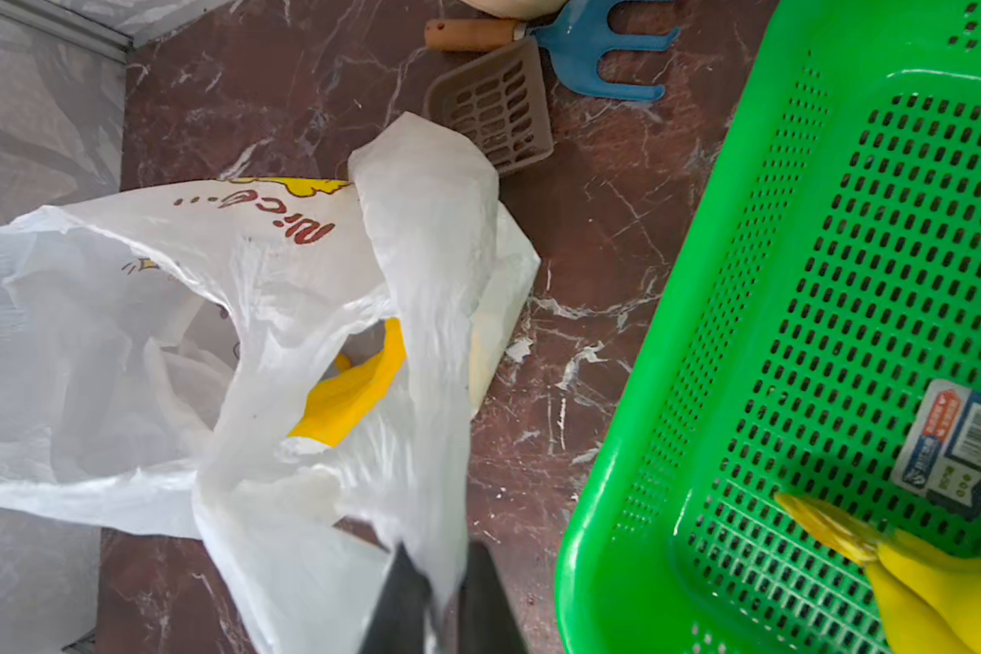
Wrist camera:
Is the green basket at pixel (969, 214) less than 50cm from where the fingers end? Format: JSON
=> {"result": true}
